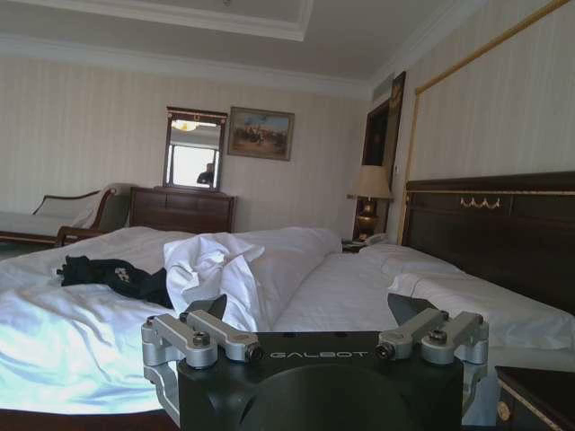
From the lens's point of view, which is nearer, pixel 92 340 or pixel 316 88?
pixel 92 340

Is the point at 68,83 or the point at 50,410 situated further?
the point at 68,83

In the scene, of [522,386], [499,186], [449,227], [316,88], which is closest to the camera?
[522,386]

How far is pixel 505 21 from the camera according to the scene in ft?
6.221

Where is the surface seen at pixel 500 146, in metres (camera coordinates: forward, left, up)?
(1.824, -1.101, 0.379)

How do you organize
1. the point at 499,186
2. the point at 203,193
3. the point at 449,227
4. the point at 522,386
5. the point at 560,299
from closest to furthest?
1. the point at 522,386
2. the point at 560,299
3. the point at 499,186
4. the point at 449,227
5. the point at 203,193

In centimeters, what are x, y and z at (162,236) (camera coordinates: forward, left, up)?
(227.9, 81.1, -10.7)

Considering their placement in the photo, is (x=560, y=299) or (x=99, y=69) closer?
(x=560, y=299)

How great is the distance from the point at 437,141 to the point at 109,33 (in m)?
3.415

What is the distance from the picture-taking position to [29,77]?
408.0 centimetres

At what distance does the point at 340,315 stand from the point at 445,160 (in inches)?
62.55

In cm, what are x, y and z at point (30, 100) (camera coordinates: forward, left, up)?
(410.3, 300.7, 139.8)

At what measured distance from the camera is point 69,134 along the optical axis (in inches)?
164.41

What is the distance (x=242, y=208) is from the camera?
4424 mm

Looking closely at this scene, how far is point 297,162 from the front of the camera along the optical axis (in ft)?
14.501

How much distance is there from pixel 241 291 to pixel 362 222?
2.397 meters

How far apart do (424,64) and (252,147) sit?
85.65 inches

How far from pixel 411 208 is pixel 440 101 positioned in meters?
0.812

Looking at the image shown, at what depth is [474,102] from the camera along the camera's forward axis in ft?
6.897

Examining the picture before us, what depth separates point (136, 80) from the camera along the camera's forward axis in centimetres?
418.2

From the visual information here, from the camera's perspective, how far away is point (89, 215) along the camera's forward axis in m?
3.707

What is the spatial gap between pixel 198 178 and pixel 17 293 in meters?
3.422

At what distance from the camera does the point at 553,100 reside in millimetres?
1510
